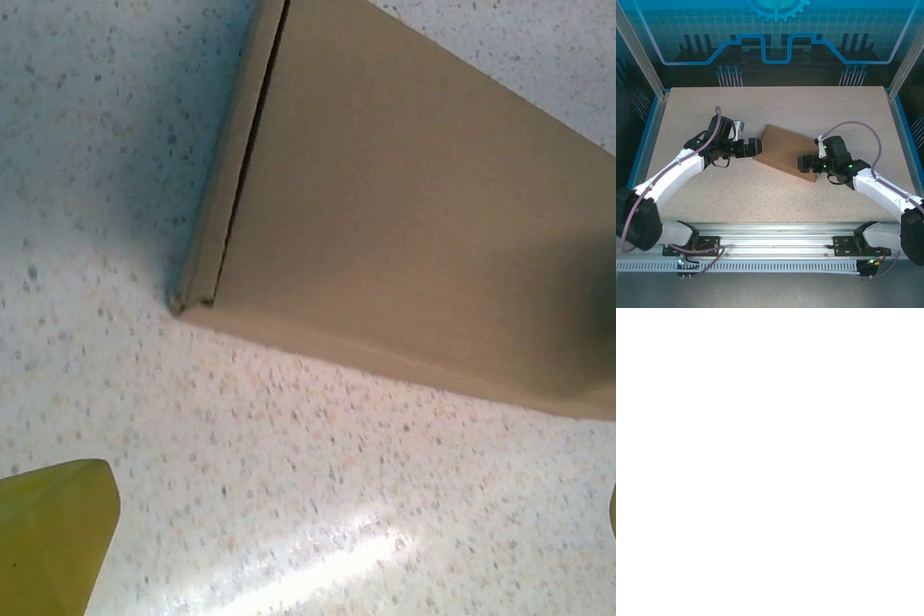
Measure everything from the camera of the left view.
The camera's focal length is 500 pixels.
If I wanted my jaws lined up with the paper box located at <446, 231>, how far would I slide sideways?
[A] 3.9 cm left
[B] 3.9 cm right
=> B
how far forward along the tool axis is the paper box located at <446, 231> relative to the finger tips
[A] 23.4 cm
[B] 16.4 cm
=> B
